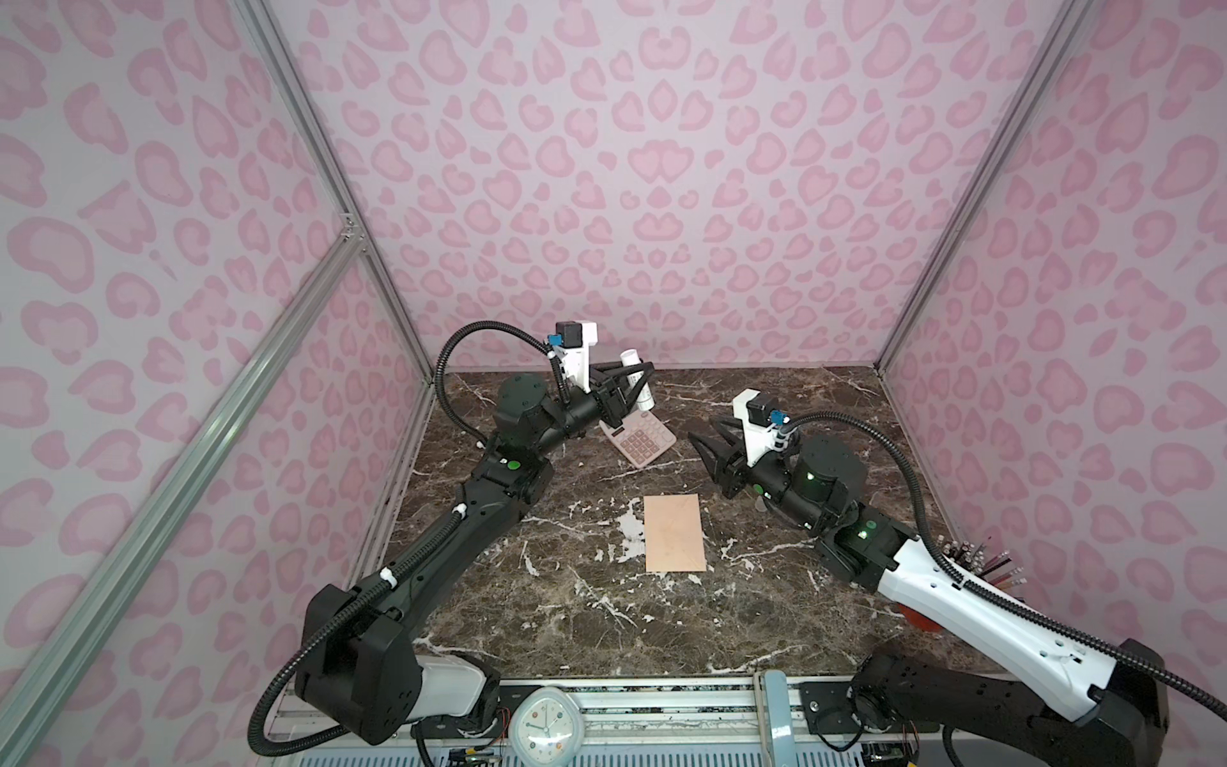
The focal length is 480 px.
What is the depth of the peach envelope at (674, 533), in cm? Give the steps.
Edges: (672, 495), (676, 571)
Actual size ≈ 15.2 cm
Apparent size = √((676 - 672)² + (571 - 495)²) = 76 px
Distance = focal length × actual size / apparent size = 480 × 15.2 / 76 = 96.0 cm
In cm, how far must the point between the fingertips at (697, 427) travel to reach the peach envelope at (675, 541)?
33.3
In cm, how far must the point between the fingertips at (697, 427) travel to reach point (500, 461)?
27.8
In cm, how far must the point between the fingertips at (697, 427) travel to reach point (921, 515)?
30.0
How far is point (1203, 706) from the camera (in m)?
0.363
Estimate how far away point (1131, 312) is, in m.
0.665
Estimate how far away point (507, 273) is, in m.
1.062
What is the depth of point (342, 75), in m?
0.777
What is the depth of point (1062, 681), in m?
0.409
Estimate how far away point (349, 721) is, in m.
0.417
